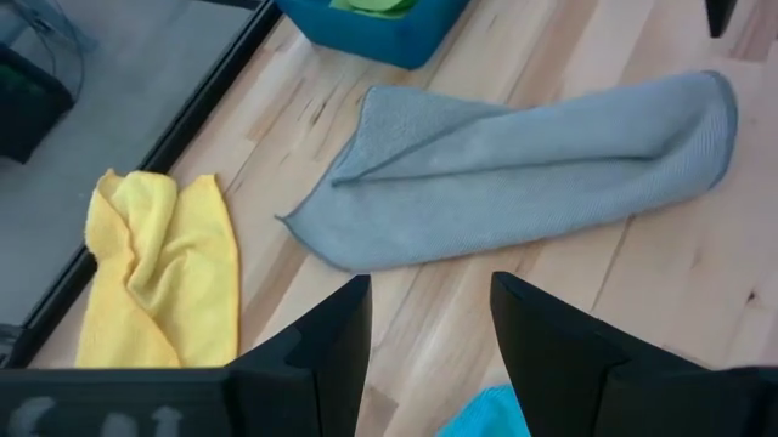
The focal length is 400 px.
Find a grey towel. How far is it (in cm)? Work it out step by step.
Location: (460, 176)
Endpoints: (318, 182), (728, 162)
Apparent span = √((728 - 318)² + (182 - 162)²) = 410 px
Actual span ≈ 31.3 cm
Distance = focal length · actual span / apparent span = 400 · 31.3 / 410 = 30.5 cm
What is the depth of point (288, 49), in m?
0.469
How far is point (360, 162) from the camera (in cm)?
34.4
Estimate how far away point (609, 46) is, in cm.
33.5
